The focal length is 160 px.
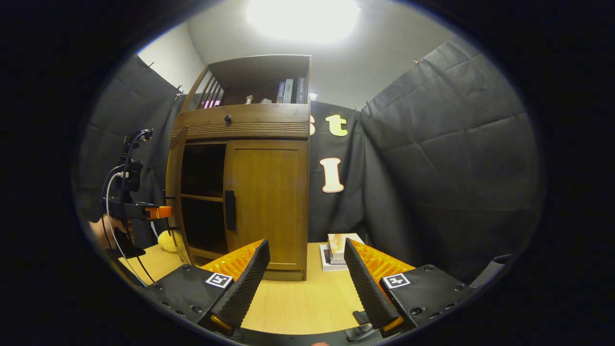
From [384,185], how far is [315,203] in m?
0.520

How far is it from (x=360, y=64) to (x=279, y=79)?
111.5 centimetres

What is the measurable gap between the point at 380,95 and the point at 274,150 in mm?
1069

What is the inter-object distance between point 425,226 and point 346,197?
0.670m

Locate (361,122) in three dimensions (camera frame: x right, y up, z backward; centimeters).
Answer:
(49.5, 57.3, -130.0)

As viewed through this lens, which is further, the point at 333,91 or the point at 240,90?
the point at 333,91

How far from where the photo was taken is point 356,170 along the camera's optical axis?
47.31 inches

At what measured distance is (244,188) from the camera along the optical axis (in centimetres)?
44.6

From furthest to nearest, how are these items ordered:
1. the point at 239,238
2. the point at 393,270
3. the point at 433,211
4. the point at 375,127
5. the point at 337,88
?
the point at 337,88, the point at 375,127, the point at 433,211, the point at 239,238, the point at 393,270

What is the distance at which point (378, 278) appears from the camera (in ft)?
0.233

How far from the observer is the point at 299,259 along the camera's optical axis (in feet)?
1.481

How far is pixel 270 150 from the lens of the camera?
458 mm

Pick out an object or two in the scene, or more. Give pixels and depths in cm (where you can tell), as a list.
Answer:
- table (298, 302)
- shelf (211, 198): 43.4 cm

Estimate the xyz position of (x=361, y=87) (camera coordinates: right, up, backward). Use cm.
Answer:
(56.7, 107.6, -131.1)

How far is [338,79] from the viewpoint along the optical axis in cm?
128.8

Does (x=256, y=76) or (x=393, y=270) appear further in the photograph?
(x=256, y=76)

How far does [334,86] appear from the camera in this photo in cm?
131.8

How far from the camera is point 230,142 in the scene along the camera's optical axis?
17.61 inches
